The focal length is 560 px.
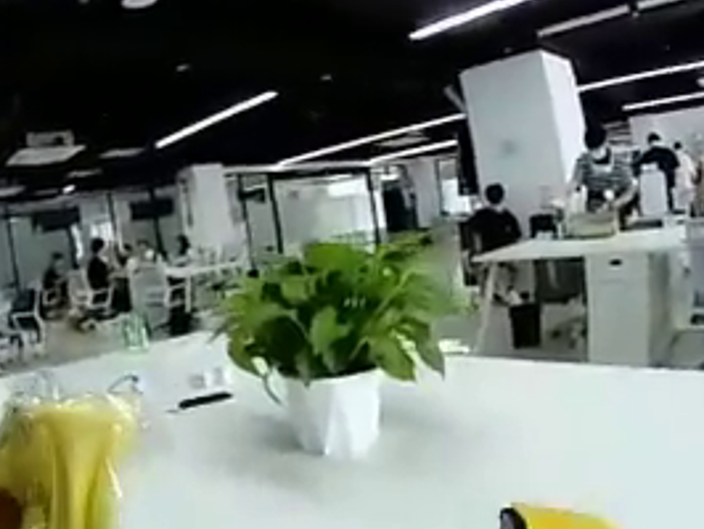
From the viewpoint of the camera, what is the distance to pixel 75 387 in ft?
4.35

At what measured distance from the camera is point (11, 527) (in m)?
0.14

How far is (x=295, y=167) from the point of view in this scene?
5.94m

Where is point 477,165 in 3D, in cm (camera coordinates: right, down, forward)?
(130.0, -96.6, 547.5)

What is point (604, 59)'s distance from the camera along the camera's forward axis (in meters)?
5.52

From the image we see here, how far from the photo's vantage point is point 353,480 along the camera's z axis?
29.48 inches

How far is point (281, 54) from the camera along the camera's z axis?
15.389ft

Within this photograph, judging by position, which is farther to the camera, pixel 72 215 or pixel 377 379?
pixel 72 215

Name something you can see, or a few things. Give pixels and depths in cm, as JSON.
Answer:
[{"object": "potted plant", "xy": [334, 345], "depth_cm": 78.8}]

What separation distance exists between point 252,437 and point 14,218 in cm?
508.8

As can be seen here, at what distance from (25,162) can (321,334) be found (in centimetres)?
528.5

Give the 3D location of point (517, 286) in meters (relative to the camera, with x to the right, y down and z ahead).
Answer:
(1.349, 0.168, 4.365)

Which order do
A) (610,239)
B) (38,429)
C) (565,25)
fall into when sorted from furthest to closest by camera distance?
(565,25), (610,239), (38,429)

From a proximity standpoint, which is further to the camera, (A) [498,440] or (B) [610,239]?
(B) [610,239]

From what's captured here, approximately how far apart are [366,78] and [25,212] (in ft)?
12.30

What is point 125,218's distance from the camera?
18.300 ft

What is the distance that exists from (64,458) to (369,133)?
19.809ft

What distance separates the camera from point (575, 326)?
4.33 metres
